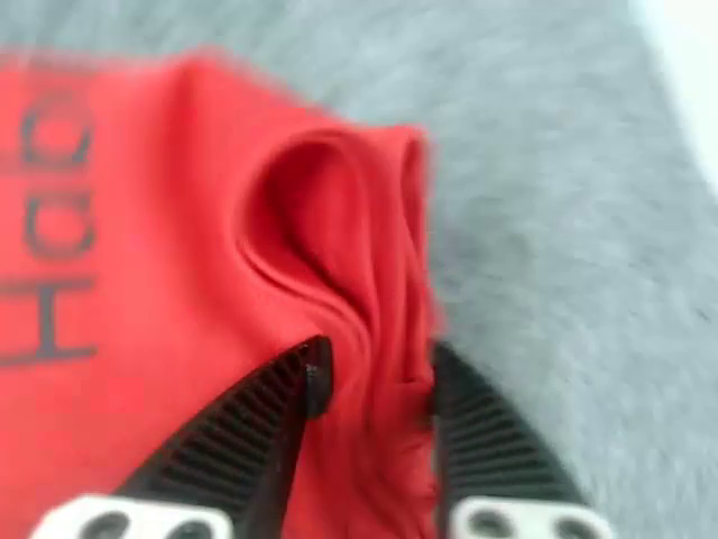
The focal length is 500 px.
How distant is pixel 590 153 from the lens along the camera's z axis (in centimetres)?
16.6

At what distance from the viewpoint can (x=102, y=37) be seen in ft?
0.38

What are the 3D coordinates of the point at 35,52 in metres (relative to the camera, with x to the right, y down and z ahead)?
(-0.074, -0.048, 0.112)

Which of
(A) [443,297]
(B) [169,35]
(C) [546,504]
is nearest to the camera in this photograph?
(C) [546,504]

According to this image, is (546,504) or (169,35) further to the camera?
(169,35)

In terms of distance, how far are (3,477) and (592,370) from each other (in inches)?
6.43

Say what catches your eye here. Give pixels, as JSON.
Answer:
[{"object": "red shirt", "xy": [157, 237]}]

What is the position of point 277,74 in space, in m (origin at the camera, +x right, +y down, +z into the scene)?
(-0.023, -0.049, 0.128)

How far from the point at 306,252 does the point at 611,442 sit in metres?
0.13

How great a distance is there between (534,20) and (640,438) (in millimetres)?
144

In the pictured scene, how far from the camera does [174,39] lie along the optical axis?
0.394 feet

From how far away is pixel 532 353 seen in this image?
159 mm

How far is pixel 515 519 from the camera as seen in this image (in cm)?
7.6

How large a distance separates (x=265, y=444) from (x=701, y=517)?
0.19 meters

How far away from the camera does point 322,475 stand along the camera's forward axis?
12.8cm

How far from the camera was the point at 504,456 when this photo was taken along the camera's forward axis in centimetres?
9.1

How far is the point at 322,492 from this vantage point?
12.8 cm

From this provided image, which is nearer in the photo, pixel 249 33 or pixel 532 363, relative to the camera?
pixel 249 33
